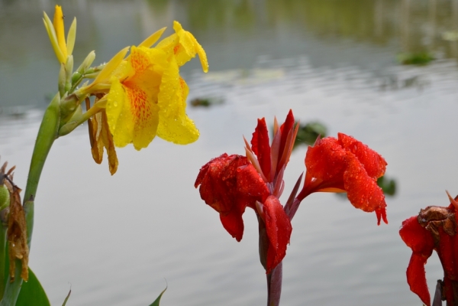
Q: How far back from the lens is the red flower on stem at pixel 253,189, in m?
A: approx. 0.713 m
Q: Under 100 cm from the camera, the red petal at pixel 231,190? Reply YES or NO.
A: YES
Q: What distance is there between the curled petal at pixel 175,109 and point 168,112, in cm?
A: approx. 0.7 cm
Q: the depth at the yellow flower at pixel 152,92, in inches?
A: approx. 30.0 in
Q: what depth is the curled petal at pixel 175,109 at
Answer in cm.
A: approx. 74.8 cm
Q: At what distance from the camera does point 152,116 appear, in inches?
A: approx. 30.0 in
